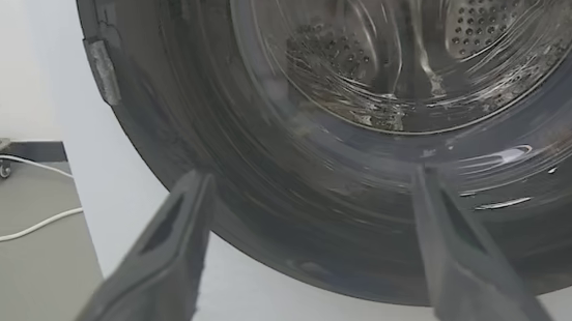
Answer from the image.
Which is farther away in this picture, the spot at (41, 225) or the spot at (567, 223)?
Answer: the spot at (41, 225)
Which is farther away in this picture, the spot at (268, 130) or the spot at (103, 208)?
Answer: the spot at (103, 208)
Taking 710 mm as the threshold, is the spot at (406, 119) beyond it from the camera?
Answer: no
